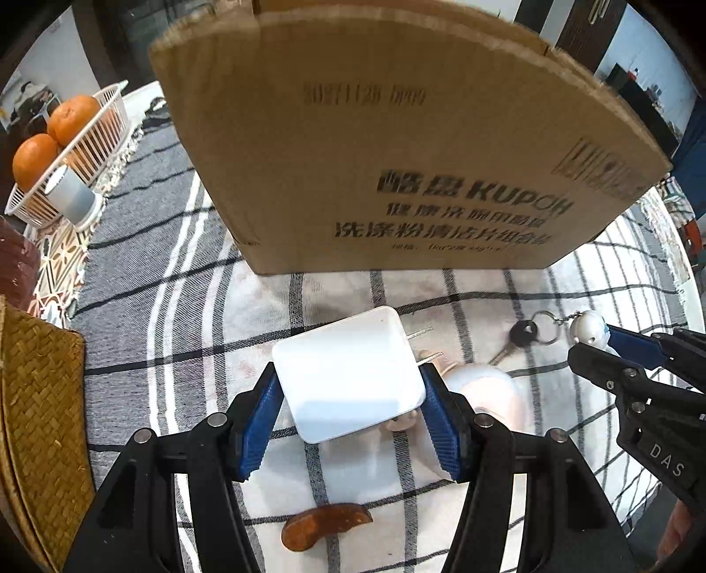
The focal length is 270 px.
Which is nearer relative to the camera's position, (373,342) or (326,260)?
(373,342)

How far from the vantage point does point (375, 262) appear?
0.531 ft

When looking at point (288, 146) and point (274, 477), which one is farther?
point (274, 477)

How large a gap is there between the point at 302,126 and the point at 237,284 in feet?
0.412

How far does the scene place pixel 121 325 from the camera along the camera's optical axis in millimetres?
152

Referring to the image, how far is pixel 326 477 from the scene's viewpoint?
133mm

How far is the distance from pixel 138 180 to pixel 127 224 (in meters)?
0.062

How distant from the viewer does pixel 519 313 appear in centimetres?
17.3

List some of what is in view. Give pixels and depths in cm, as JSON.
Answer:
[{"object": "white charger", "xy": [349, 375], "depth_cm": 10.0}, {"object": "box", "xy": [397, 154], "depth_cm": 7.9}]

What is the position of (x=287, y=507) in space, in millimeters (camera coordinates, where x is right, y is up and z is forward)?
(-38, -124, 124)

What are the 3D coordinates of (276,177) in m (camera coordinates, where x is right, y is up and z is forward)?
(-0.026, 0.043, 0.086)

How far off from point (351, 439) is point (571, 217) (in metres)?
0.178

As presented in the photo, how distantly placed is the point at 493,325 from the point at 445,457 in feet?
0.400

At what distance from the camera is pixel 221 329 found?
0.158 m

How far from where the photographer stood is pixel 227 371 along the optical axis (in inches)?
5.90

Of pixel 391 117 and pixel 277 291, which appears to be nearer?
pixel 391 117

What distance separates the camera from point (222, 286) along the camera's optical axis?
0.168 m

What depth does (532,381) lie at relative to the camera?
0.157m
